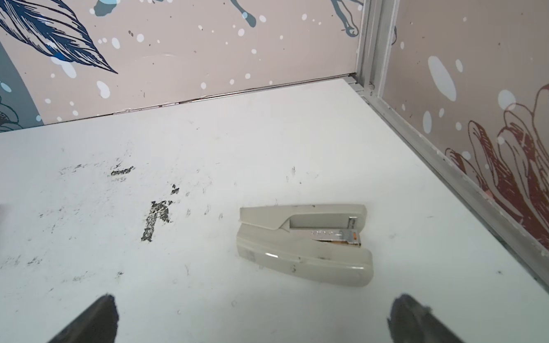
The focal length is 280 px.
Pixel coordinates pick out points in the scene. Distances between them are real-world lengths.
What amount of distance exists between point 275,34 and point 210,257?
1.148 ft

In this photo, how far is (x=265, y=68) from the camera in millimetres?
472

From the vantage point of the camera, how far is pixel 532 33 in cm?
24.8

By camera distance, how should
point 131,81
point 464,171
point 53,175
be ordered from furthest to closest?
point 131,81 → point 464,171 → point 53,175

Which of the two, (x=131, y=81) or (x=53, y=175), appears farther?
(x=131, y=81)

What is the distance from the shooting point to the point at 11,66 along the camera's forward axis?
38.6 centimetres

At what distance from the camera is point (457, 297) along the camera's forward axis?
0.208 meters

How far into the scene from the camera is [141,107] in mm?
459

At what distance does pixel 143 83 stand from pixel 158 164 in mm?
192

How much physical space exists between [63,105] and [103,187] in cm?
24.1

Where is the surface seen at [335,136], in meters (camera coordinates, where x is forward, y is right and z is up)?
(0.349, 0.075, 0.042)

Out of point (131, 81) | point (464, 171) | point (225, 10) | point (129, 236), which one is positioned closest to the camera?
point (129, 236)

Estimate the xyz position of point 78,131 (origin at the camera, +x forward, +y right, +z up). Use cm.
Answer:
(38.2, -28.7, 5.5)

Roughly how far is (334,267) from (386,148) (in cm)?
17.7

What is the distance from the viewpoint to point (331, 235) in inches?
8.59

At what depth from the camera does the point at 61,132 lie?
0.384m

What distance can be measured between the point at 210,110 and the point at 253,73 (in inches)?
4.50

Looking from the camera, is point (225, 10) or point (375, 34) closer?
point (225, 10)

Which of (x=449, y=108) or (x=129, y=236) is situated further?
(x=449, y=108)

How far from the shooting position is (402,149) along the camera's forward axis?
0.326m

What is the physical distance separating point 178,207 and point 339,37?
373mm

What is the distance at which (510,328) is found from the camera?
0.194 metres

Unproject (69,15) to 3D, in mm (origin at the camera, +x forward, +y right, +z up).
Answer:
(367, -298, 213)
